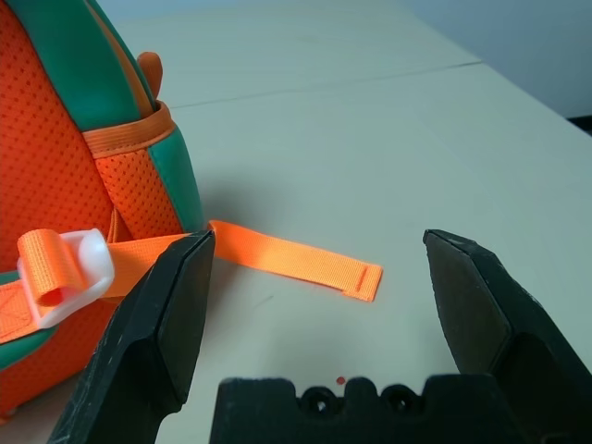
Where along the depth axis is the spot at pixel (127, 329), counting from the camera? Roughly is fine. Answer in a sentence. The depth is 0.08 metres.
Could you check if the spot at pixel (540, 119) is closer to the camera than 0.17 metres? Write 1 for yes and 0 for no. 0
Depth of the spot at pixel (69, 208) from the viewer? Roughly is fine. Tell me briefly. Somewhere near 0.16 metres.
